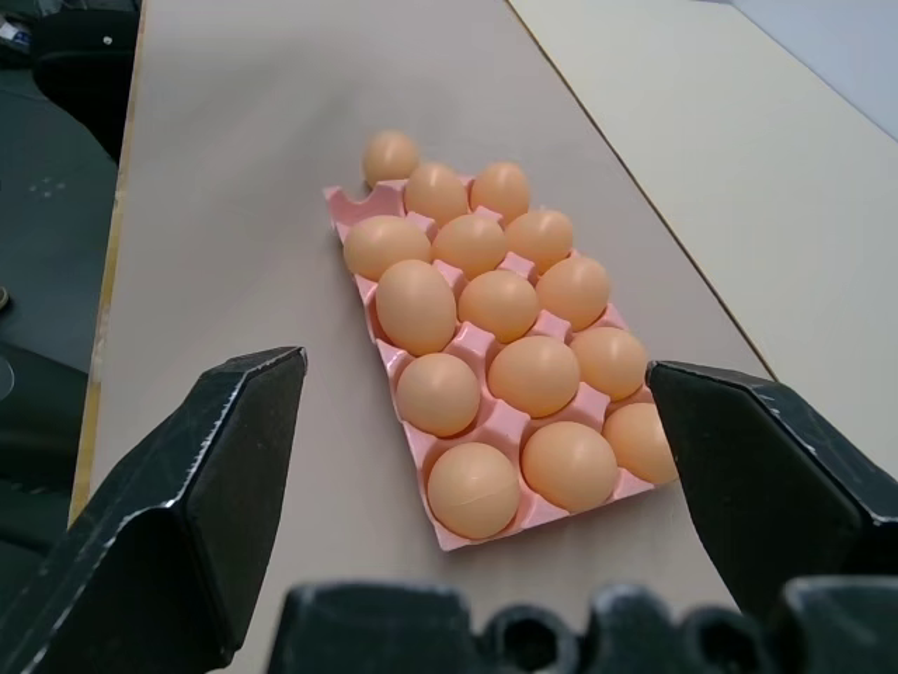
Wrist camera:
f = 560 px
Edge to edge, the egg near (472, 483) spans 3.9 cm.
The z-distance from the camera to the egg near (472, 483) is 22.2 cm.
